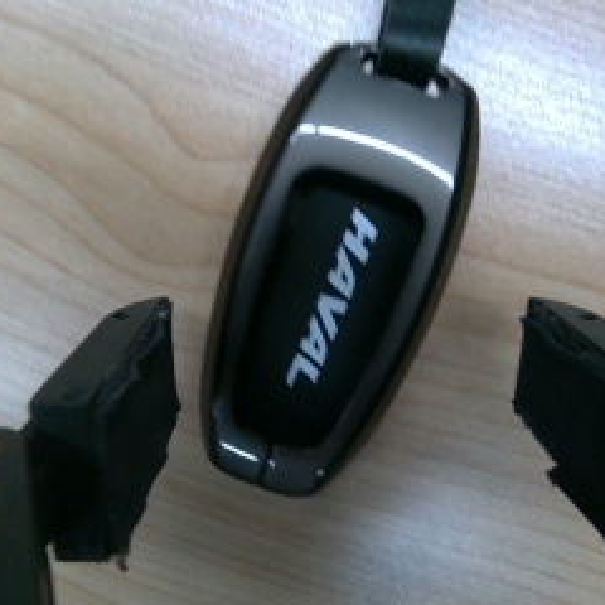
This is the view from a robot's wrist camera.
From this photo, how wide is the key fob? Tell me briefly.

The key fob is roughly 40 mm across.

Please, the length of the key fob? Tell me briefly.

Tip to tip, the key fob measures about 83 mm.

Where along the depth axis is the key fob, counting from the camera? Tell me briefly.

Seen from the camera, the key fob lies at a depth of 107 mm.

